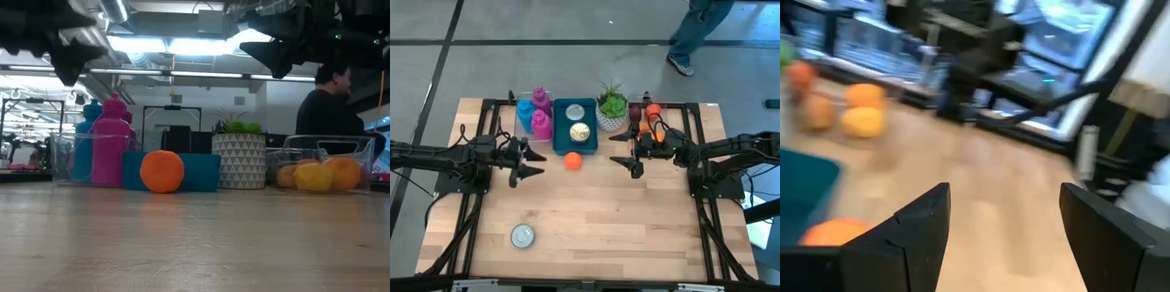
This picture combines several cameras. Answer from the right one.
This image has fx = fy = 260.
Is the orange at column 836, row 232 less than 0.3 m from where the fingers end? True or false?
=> True
